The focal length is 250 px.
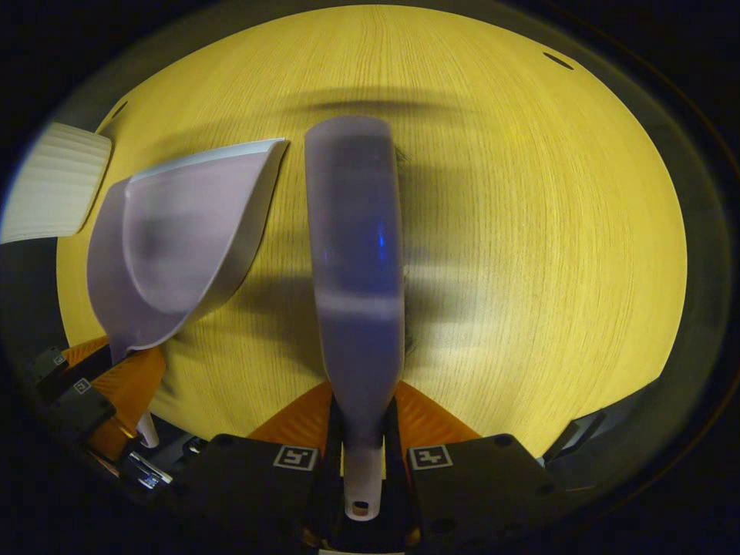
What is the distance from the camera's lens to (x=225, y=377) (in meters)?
0.151

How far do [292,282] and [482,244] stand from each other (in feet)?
0.345

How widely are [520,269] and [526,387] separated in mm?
89

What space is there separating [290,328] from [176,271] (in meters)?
0.101

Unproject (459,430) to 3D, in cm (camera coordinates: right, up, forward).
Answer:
(3.6, -6.5, 7.6)

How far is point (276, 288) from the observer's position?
138 mm

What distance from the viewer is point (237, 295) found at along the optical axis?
0.142 meters

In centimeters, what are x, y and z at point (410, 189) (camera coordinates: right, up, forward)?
(2.1, 5.2, 12.4)

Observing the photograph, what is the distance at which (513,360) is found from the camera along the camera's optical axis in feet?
0.421

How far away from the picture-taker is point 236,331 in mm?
145

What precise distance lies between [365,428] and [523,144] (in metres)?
0.198

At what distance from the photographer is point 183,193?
0.448 ft

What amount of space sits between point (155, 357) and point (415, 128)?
10.53 inches

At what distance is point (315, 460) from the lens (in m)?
0.056

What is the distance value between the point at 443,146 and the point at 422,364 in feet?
0.455

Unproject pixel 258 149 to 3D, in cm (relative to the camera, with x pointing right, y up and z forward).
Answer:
(-6.6, 9.3, 12.9)

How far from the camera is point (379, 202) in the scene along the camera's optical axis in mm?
82

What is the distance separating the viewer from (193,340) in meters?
0.150
